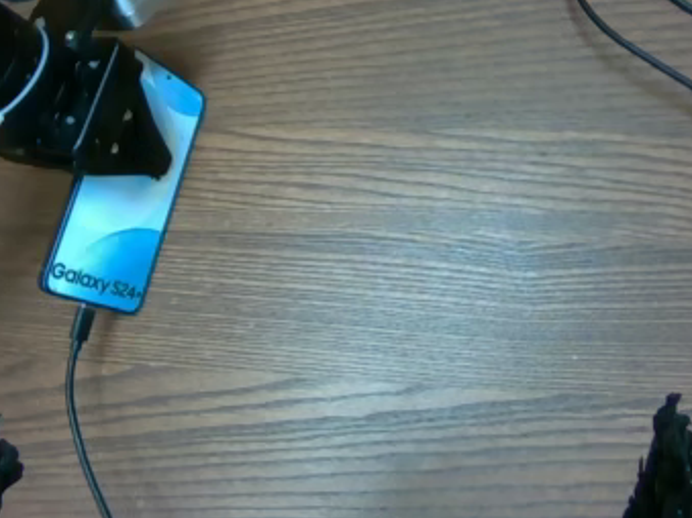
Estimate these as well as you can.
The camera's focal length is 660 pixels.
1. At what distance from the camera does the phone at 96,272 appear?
41 centimetres
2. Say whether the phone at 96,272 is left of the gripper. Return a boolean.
true
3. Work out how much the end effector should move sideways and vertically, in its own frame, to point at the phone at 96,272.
left 14 centimetres, down 13 centimetres
